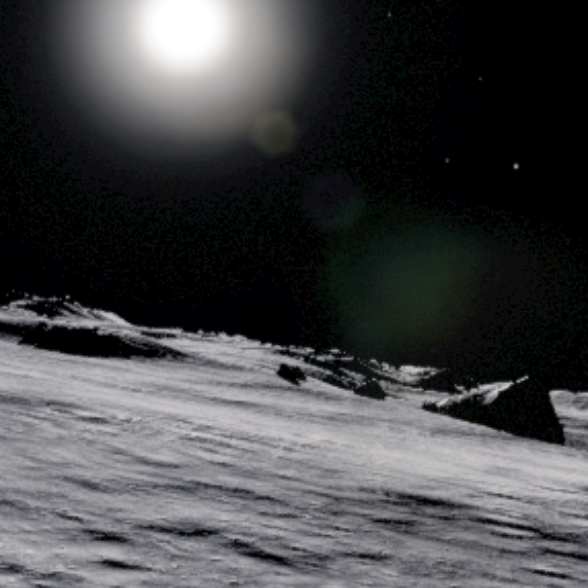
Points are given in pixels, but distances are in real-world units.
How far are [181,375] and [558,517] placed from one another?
128 ft

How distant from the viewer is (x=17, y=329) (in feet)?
211

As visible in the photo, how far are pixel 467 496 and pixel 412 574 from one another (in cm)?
908

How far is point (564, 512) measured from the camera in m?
19.4

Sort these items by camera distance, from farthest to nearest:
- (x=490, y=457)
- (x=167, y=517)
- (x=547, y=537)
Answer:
(x=490, y=457) > (x=547, y=537) > (x=167, y=517)

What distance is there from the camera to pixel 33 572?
8134 mm

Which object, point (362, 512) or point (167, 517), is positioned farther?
point (362, 512)

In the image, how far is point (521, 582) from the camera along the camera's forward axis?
11.4m

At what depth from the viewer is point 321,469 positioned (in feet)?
63.4

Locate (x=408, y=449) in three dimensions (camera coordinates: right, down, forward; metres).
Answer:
(4.75, 6.09, 29.05)

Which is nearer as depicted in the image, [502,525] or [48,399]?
[502,525]

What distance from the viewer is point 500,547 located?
44.9 ft

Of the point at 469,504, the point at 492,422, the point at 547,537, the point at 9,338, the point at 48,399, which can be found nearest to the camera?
the point at 547,537

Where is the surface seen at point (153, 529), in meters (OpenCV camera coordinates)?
(-2.08, 3.33, 10.67)

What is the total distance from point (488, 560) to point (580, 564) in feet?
7.43

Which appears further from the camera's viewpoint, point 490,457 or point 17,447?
point 490,457

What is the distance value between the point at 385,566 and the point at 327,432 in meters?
19.0

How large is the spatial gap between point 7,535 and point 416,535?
7416 millimetres

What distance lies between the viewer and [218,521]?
1184 cm

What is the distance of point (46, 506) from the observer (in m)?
10.8

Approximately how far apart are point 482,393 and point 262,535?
205 ft

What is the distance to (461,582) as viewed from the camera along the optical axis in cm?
1083

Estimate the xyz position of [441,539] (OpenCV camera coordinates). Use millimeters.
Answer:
(2760, 4402, 13449)
